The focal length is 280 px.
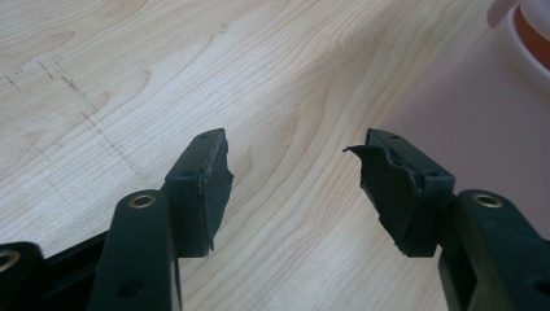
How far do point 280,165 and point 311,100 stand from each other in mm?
68

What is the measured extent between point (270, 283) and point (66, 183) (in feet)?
0.460

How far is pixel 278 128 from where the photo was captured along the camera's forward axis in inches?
8.79

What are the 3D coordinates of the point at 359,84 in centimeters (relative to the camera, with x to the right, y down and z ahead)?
(7.9, -6.7, 26.4)

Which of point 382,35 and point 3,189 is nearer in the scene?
point 3,189

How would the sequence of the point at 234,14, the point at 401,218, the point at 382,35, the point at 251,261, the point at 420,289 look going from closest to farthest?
1. the point at 401,218
2. the point at 251,261
3. the point at 420,289
4. the point at 234,14
5. the point at 382,35

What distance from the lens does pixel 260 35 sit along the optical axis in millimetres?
254

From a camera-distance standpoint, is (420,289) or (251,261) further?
(420,289)

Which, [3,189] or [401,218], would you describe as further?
[3,189]

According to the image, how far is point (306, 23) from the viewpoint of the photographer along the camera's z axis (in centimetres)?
27.6

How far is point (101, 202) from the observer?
172mm

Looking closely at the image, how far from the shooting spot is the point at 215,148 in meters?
0.096

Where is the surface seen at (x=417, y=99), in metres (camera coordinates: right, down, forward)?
(0.094, -0.038, 0.186)

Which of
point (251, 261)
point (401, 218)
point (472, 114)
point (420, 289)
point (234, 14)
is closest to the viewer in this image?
point (401, 218)

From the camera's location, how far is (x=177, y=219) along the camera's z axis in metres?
0.081

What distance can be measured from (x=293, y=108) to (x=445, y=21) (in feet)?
0.825

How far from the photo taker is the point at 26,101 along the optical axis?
18.2 centimetres

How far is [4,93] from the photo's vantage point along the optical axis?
0.180 meters

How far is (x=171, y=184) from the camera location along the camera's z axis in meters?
0.078

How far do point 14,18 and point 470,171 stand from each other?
1.071ft

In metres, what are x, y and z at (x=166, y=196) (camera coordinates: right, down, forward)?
(-0.030, 0.011, 0.078)

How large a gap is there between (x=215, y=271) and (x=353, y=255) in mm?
96

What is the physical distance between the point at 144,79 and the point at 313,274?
18.5 cm
